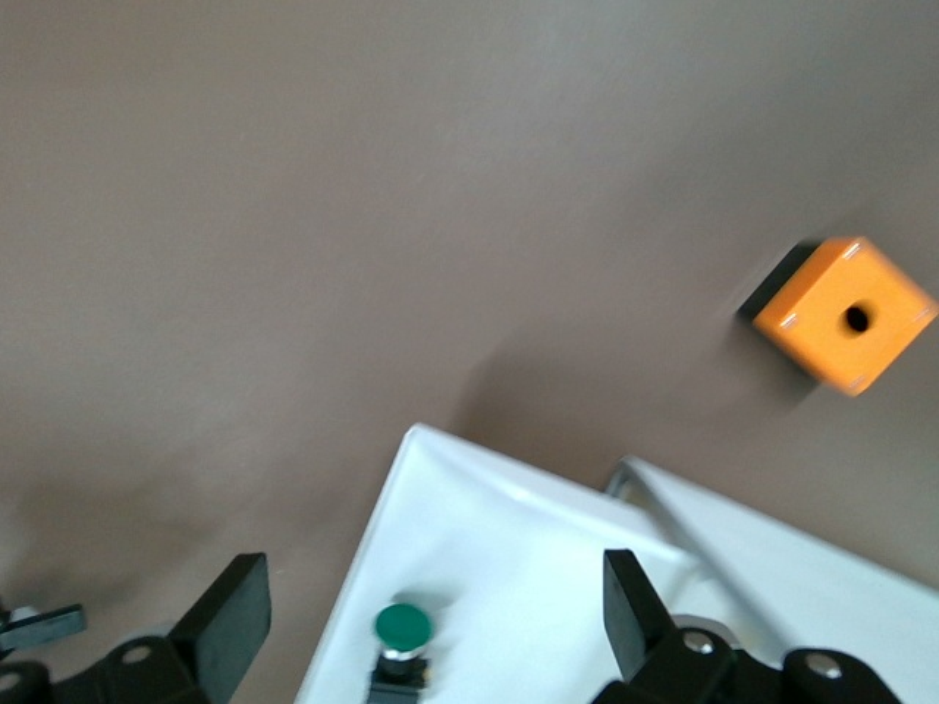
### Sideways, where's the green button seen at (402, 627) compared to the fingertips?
3.2 centimetres left

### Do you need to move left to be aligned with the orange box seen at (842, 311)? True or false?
False

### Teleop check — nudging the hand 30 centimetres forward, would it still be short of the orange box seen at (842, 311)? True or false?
False

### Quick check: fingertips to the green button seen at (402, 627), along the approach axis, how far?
Approx. 18.0 centimetres

